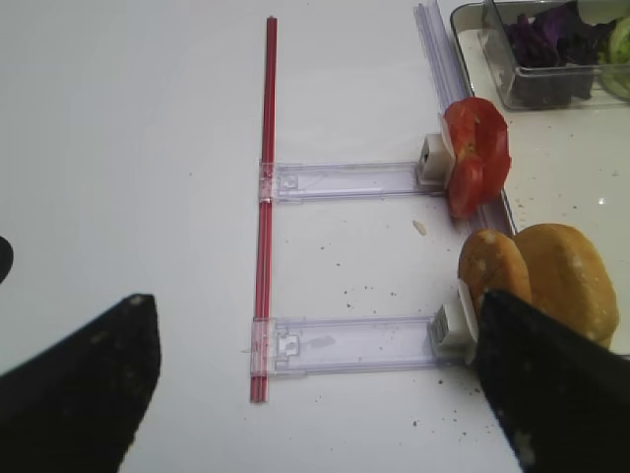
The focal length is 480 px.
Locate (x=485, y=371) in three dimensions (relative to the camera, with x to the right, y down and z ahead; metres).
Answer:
(0.041, 0.038, 0.116)

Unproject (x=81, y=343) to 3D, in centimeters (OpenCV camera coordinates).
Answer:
(-4.3, 2.4, 9.0)

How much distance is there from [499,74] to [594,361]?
42.6cm

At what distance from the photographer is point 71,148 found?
17.17 inches

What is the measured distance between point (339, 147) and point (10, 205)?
280 millimetres

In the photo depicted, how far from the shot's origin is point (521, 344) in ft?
0.33

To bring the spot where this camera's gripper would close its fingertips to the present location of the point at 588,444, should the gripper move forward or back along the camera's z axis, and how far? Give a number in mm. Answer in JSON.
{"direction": "back", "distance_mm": 43}

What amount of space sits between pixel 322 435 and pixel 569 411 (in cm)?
24.3

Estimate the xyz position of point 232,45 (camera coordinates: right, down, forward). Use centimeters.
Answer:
(-8.7, -17.6, 50.7)

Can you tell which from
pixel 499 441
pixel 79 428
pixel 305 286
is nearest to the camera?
pixel 79 428

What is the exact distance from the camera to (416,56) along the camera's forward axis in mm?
490

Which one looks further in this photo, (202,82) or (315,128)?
(202,82)

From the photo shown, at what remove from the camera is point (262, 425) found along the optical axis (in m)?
0.30

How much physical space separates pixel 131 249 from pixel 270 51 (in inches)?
9.86

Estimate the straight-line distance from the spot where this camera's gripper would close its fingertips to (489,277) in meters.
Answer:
0.18

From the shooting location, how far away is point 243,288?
14.00 inches

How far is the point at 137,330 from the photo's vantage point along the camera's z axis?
104 millimetres

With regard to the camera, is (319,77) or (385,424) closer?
(385,424)

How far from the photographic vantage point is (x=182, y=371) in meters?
0.32

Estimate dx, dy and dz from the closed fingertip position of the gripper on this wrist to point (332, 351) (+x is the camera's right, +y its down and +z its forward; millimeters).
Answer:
(10, 65, 207)

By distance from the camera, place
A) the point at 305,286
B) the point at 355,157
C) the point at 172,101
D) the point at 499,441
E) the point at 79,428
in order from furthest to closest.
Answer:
the point at 172,101
the point at 355,157
the point at 305,286
the point at 499,441
the point at 79,428

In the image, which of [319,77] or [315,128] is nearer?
[315,128]

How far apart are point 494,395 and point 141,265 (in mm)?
310

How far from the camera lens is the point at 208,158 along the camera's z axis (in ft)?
1.39

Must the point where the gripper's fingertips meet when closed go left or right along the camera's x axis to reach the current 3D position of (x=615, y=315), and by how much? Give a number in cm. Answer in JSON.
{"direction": "right", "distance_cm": 15.0}

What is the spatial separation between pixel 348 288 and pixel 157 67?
0.31 metres

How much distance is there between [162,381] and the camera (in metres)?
0.32
